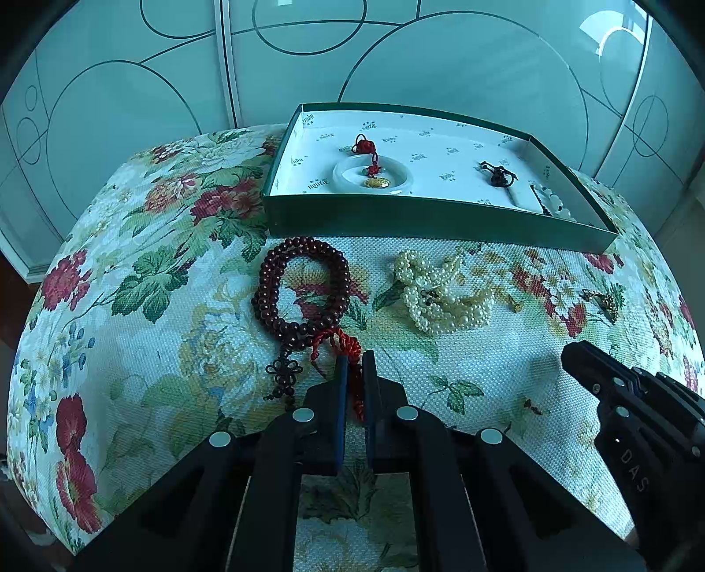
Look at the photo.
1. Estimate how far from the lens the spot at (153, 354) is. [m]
0.125m
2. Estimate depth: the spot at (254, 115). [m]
0.323m
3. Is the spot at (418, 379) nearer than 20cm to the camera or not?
yes
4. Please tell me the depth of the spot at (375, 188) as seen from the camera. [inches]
7.8in
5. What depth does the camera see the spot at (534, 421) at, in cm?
11.4cm
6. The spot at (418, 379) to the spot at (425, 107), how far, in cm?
38.2cm
